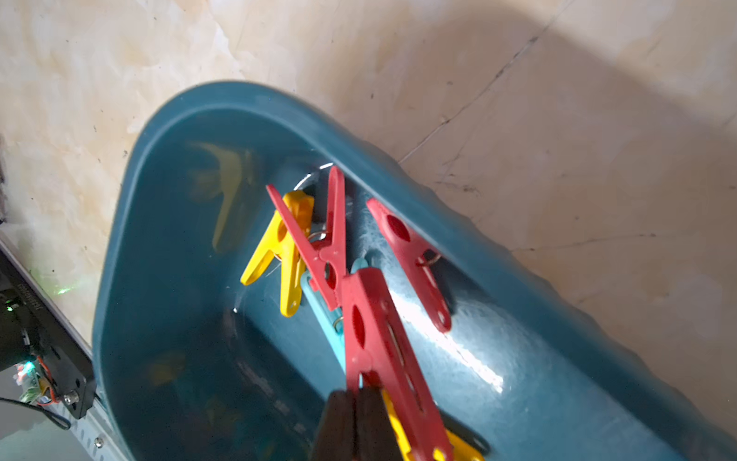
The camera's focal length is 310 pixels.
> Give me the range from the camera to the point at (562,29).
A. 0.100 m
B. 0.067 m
A
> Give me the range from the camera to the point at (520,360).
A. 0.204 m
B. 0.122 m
B
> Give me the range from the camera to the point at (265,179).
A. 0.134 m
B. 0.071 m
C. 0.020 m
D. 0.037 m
A
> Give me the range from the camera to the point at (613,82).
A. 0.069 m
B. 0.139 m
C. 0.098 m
C
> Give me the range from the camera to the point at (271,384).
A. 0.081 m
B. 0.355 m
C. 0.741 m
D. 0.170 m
D
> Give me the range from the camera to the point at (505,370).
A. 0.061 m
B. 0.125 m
B
